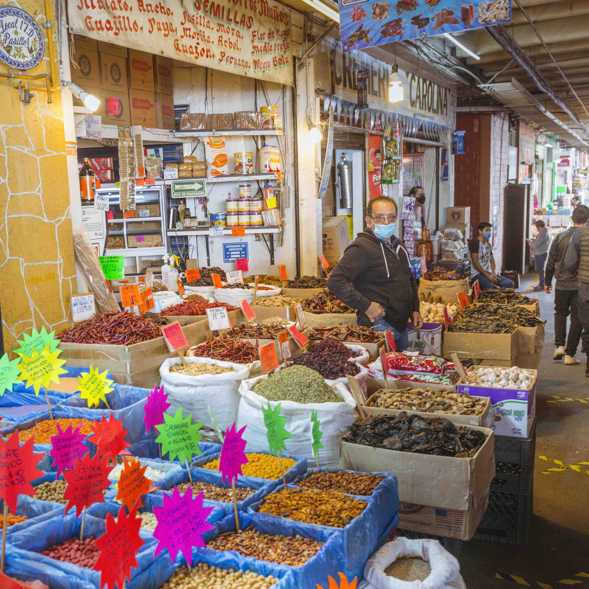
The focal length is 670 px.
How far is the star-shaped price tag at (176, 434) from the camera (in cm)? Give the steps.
Opposite edges: (180, 406), (180, 462)
Real size ≈ 23.0 cm
Apparent size = 462 - 406 = 56 px
Distance from the camera = focal length × real size / apparent size = 670 × 23.0 / 56 = 275.2 cm
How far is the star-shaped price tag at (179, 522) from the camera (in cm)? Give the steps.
Opposite edges: (188, 487), (188, 566)
Real size ≈ 26.1 cm
Apparent size = 566 - 487 = 79 px
Distance from the camera = focal length × real size / apparent size = 670 × 26.1 / 79 = 221.4 cm
